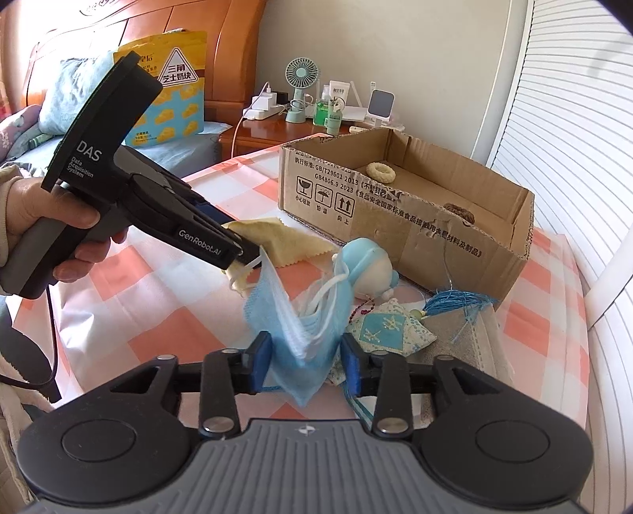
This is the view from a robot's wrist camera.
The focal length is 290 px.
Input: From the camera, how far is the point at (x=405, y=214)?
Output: about 227mm
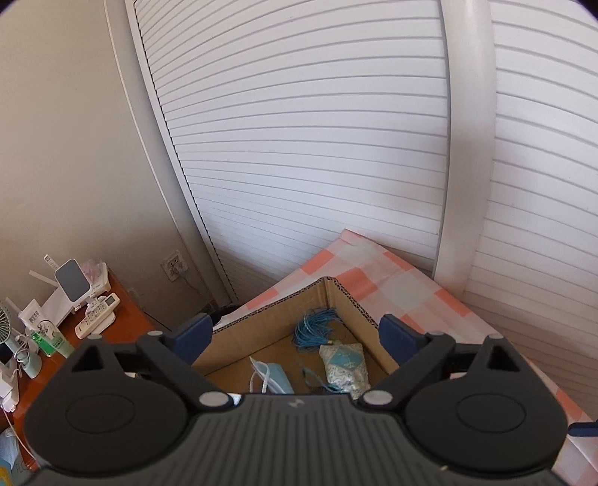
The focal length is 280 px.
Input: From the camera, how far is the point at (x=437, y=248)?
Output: about 351mm
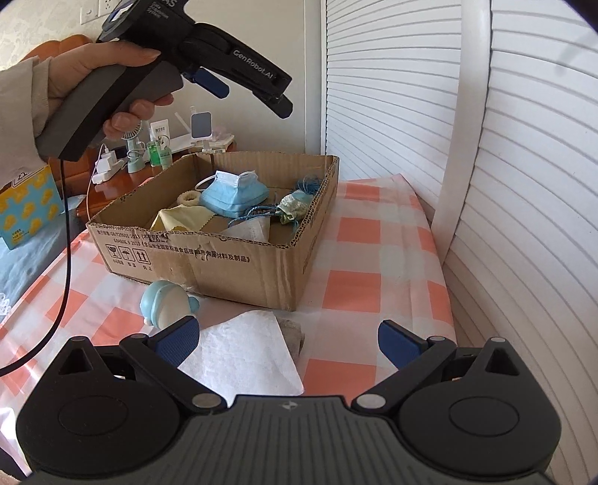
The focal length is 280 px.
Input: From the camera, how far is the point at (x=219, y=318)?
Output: about 257mm
